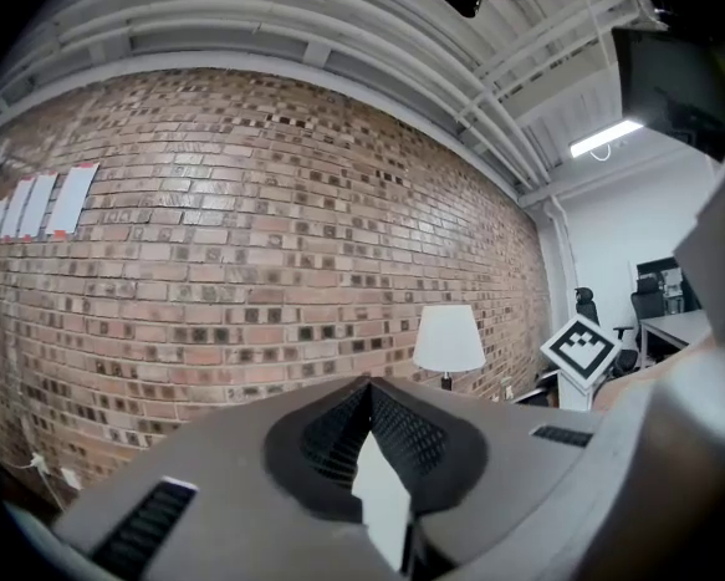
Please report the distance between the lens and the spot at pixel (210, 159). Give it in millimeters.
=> 455 mm
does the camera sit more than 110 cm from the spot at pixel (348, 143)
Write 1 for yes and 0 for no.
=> 0
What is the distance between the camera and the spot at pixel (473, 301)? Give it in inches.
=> 39.7 in
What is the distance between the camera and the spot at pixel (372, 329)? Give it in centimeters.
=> 68.1 cm
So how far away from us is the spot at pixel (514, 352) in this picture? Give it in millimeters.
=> 1237 mm
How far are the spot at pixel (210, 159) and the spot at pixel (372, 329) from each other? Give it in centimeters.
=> 84.9 cm
